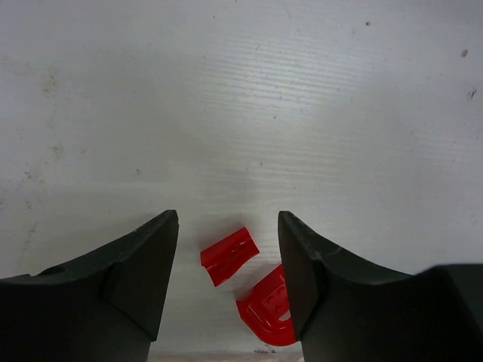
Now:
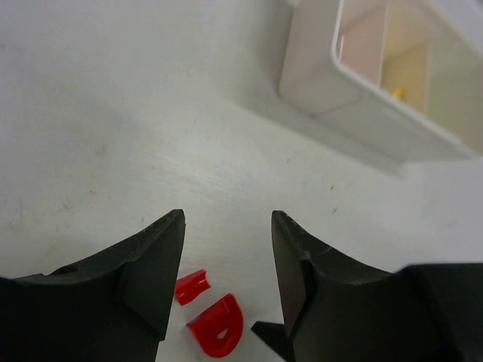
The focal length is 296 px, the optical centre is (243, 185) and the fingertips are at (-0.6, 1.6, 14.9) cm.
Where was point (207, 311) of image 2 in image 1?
[261, 283]
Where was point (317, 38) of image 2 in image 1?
out of view
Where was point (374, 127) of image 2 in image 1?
out of view
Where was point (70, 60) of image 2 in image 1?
out of view
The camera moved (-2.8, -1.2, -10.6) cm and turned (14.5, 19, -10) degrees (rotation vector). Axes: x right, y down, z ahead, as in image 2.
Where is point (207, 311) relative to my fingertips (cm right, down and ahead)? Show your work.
Match in image 1: (261, 283)
Lens distortion: small
Corrected for the turn = (261, 283) rotated by (-14.5, -19, 10) degrees = (128, 376)
Parallax in x = 128 − 207 = -79 px
Pixels from centre = 128 − 243 = -115 px
Depth = (focal length × move right − pixels from centre × move ahead) / parallax = (296 × (-2.8) − (-115) × (-10.6)) / (-79) = (-828.8 − 1219) / (-79) = -2047.8 / (-79) = 25.9 cm
Right of the camera = (x − centre x) × depth / focal length = (207 − 243) × 25.9 / 296 = -3.1 cm
Down from the camera = (y − centre y) × depth / focal length = (311 − 185) × 25.9 / 296 = 11.0 cm
Offset = (right, down, depth) − fingertips = (-3.1, 11.0, 25.9) − (-0.6, 1.6, 14.9) = (-2.5, 9.4, 11.0) cm
If I closed now, would that point be between the fingertips? no
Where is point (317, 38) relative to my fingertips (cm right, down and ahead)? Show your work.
Match in image 1: out of view, so can't triangulate
Depth ≈ 26.1 cm
Right of the camera ≈ 6.6 cm
Down from the camera ≈ -13.1 cm
Offset = (right, down, depth) − fingertips = (6.6, -13.1, 26.1) − (-0.6, 1.6, 14.9) = (7.2, -14.7, 11.2) cm
If I closed now, would that point be between the fingertips? no
